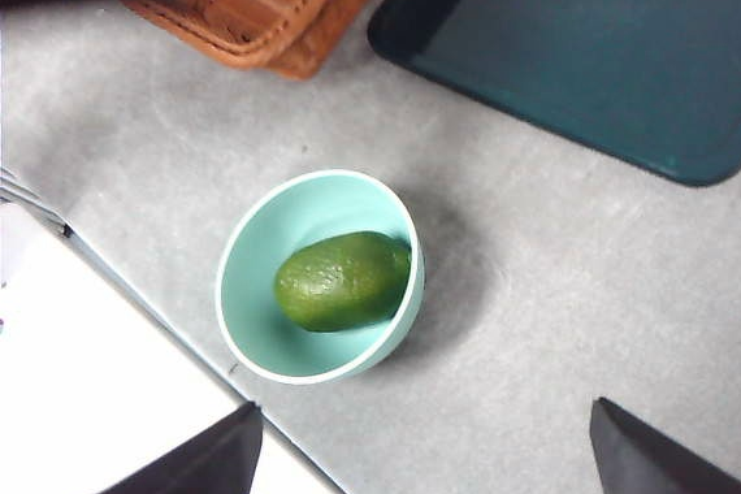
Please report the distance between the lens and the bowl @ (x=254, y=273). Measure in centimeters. It's 34.2 cm away.
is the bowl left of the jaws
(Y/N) Y
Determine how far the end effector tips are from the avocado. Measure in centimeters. Looks like 19.2 cm.
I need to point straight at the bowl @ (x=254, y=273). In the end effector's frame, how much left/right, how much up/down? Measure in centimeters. It's 10.1 cm left and 4.9 cm down in the gripper's frame.
